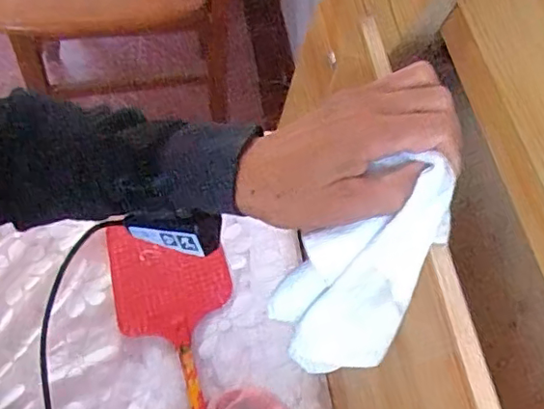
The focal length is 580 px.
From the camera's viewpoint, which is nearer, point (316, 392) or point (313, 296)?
point (313, 296)

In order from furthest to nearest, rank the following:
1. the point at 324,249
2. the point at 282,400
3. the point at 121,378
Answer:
the point at 121,378 > the point at 282,400 > the point at 324,249

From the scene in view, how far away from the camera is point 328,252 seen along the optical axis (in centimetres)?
35.4

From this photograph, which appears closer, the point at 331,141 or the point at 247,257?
the point at 331,141

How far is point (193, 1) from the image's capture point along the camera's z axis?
104.1 cm

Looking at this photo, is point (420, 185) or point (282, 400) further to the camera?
point (282, 400)

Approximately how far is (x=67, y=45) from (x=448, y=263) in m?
1.117

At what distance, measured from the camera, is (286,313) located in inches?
15.20

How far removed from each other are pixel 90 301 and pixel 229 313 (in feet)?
0.512

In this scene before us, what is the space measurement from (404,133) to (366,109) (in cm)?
2.7

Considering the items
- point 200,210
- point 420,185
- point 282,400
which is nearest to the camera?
point 420,185

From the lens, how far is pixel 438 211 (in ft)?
1.053

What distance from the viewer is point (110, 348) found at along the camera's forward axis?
0.601 meters

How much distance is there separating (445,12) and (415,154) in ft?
0.614

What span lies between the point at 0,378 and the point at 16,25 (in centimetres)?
62.1

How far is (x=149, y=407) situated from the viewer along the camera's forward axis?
569mm

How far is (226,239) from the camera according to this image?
644 mm

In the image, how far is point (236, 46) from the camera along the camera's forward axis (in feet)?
4.609

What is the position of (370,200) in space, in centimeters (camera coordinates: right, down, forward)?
(5.6, -0.2, 32.6)

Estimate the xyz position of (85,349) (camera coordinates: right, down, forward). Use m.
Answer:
(-0.193, 0.150, 0.598)

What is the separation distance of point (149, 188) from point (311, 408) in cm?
26.9

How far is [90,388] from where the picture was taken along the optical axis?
1.897 feet

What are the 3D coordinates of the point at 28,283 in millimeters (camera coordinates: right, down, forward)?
(-271, 87, 645)
